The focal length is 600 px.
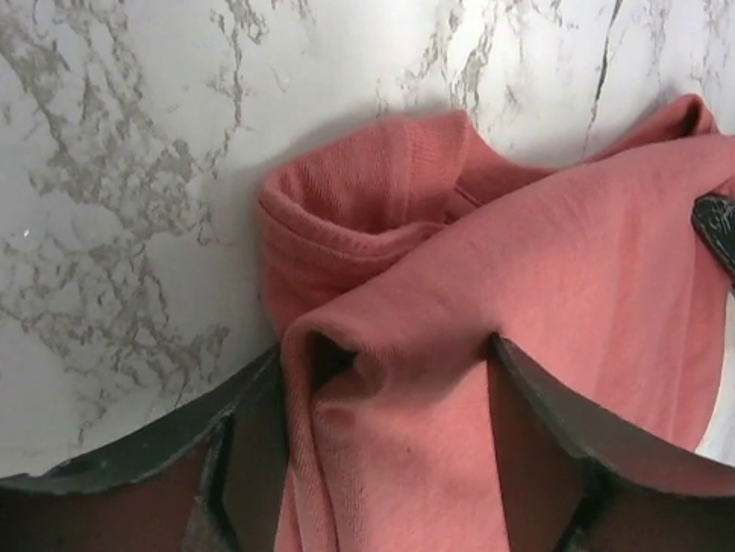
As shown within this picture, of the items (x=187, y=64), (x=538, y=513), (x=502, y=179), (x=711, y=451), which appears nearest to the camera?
(x=538, y=513)

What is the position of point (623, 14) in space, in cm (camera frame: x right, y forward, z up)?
(9.4, 21.3, 9.6)

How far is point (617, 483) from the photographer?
62mm

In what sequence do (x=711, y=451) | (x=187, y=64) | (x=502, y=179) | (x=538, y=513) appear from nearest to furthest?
(x=538, y=513) → (x=187, y=64) → (x=502, y=179) → (x=711, y=451)

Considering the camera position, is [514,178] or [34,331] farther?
[514,178]

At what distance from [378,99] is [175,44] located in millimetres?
53

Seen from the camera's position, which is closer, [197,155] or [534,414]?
[534,414]

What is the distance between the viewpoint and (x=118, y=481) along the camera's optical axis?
0.221ft

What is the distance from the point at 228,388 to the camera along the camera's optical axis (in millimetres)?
107

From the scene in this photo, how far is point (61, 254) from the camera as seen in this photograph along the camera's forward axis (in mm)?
112

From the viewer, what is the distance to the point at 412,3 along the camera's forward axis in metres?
0.15

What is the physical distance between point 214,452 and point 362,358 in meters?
0.04

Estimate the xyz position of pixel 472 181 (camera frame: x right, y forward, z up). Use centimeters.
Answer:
(3.1, 17.4, 2.8)

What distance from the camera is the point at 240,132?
0.13 metres

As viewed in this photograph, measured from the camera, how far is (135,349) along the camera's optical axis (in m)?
0.13

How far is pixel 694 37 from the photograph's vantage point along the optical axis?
0.842 feet

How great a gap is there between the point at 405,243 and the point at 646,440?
78 millimetres

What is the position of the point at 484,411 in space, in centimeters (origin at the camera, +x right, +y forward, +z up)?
(3.2, 16.1, -3.7)

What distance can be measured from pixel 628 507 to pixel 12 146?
0.11 meters

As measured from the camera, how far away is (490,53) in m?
0.17

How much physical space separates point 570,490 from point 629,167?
0.529ft

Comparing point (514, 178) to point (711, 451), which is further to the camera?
point (711, 451)

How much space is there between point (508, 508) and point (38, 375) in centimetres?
9.5
